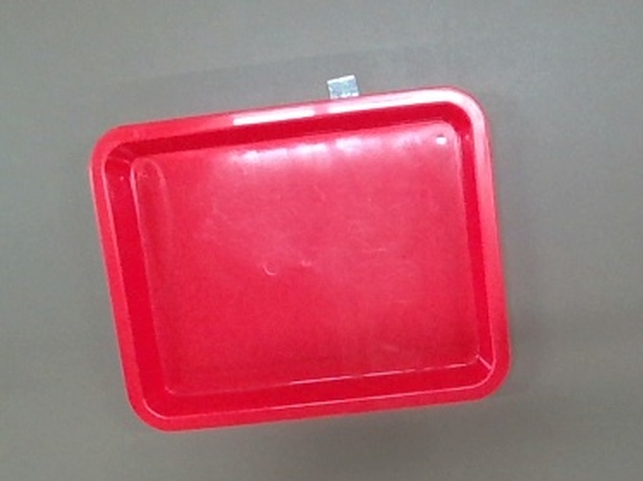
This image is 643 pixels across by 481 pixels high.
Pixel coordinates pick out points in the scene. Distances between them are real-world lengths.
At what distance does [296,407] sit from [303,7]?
0.34 meters

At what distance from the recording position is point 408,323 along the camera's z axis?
0.58 m

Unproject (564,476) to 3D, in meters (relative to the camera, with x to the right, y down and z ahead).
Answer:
(0.221, 0.215, 0.575)

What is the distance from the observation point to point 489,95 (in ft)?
1.84

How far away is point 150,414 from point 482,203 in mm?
336

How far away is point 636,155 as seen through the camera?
0.55 metres

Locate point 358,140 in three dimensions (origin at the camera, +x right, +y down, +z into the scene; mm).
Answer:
(33, -85, 577)

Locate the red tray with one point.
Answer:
[298,256]

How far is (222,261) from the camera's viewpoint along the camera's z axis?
599 millimetres

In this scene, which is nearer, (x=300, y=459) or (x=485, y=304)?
(x=485, y=304)

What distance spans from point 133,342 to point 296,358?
0.14 m

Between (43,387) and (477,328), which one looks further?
(43,387)

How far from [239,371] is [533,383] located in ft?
0.87

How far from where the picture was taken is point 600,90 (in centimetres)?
54.8

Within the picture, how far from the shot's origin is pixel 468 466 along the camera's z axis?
0.58 m

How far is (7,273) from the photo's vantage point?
62.4cm

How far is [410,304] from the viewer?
581mm
